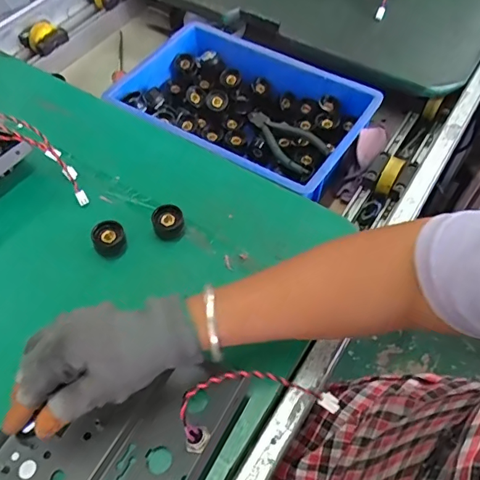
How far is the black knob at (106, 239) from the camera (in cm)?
46.8
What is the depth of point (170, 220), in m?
0.47
